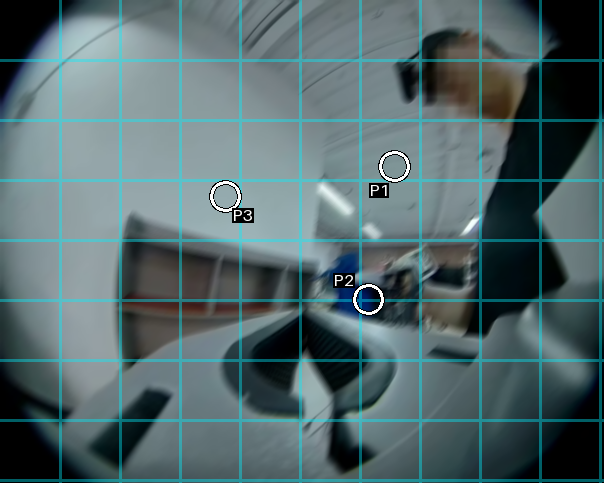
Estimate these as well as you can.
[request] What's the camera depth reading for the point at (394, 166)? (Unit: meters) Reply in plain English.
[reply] Roughly 1.87 m.
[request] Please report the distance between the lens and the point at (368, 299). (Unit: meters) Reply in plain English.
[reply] The point at (368, 299) sits about 0.25 m away.
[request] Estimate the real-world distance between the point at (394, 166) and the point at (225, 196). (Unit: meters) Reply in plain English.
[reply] Around 2.40 m, point to point.
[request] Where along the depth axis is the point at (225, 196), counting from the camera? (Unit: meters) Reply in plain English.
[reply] Looks like 0.60 m.
